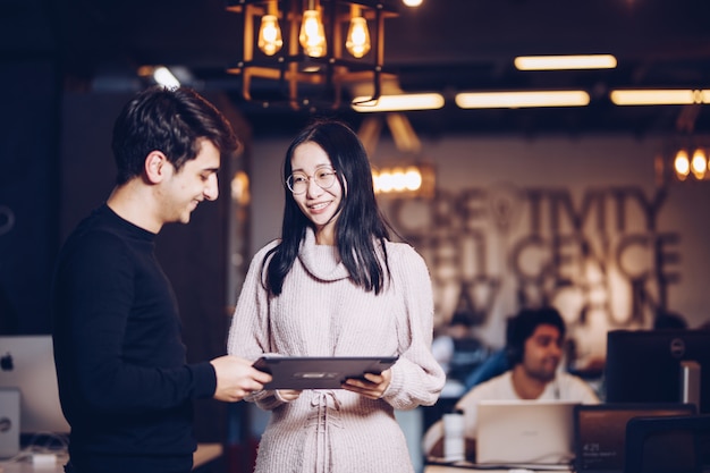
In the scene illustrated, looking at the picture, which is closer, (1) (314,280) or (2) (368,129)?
(1) (314,280)

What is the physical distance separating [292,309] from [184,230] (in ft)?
10.0

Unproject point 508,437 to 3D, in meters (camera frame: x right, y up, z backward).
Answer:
(0.62, -0.81, -3.74)

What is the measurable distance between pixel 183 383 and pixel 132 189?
1.51 ft

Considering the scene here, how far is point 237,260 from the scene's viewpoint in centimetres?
986

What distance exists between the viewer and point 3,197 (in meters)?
5.66

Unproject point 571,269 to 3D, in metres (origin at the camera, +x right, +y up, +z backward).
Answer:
(2.38, -0.36, -10.15)

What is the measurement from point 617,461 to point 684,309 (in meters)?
7.08

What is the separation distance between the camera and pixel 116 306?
1.93 meters

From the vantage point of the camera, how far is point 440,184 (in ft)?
34.1

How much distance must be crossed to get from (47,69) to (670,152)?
4523mm

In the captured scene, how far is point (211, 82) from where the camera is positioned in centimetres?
859

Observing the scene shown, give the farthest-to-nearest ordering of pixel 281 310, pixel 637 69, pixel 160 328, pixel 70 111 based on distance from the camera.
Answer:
1. pixel 637 69
2. pixel 70 111
3. pixel 281 310
4. pixel 160 328

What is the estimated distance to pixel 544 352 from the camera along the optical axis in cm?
507

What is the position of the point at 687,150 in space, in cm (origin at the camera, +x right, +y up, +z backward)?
(248, 64, -688)

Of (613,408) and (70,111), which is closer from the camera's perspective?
(613,408)

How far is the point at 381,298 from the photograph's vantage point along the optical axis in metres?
2.48

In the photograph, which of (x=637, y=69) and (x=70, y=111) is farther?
(x=637, y=69)

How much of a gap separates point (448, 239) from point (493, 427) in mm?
6623

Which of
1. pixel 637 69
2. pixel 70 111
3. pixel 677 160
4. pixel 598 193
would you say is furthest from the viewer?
pixel 598 193

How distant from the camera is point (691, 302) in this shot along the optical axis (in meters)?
10.1

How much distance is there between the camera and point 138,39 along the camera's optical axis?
20.5 ft

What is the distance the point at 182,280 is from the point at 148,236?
3.34 m
